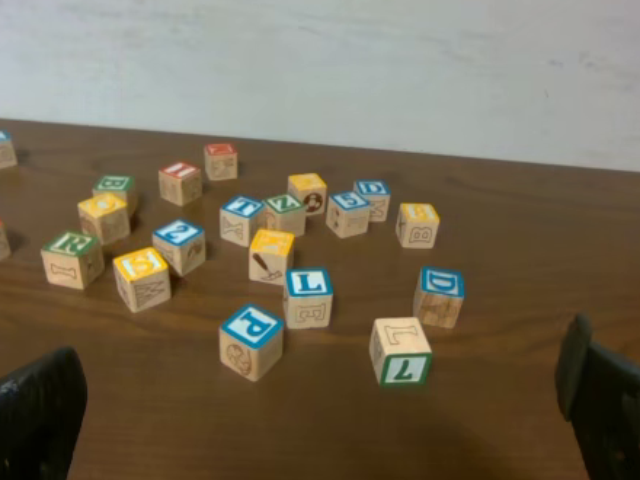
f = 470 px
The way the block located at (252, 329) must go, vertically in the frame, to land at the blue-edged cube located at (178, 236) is up.
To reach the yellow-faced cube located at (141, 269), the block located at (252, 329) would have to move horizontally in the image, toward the left.
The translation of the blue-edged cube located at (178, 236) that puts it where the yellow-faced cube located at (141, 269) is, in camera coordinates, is 1.6 centimetres to the left, 2.2 centimetres down and 3.3 centimetres back.
